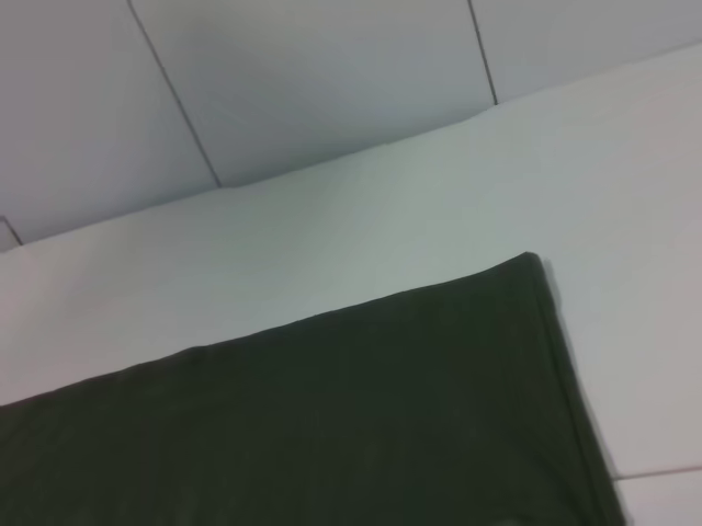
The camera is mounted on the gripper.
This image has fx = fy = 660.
[request] How far into the scene is pixel (38,64), counting from the camera? I need it in centimetres. A rough figure will do.
[reply] 90 centimeters
[request] is pixel (462,249) nearer to camera compared to pixel (128,139)
Yes or no?
[reply] yes
[request] Please give distance of pixel (677,302) from pixel (128,139). I need it in centimetres. A rough figure will do.
[reply] 77 centimeters
